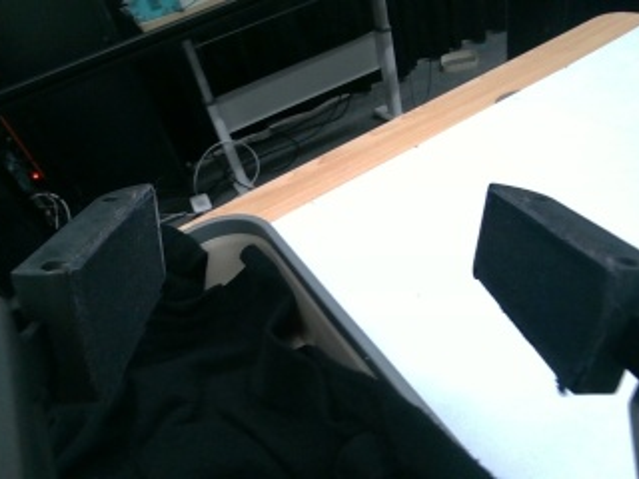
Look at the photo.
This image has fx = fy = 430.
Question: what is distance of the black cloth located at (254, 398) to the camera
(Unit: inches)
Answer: 8.9

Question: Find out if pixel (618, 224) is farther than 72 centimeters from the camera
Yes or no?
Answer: no

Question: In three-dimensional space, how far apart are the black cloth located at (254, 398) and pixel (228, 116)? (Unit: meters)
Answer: 1.491

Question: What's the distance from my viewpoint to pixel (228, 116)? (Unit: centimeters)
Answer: 158.2

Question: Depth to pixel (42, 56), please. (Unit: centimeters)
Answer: 129.8

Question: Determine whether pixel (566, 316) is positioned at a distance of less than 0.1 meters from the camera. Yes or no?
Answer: yes

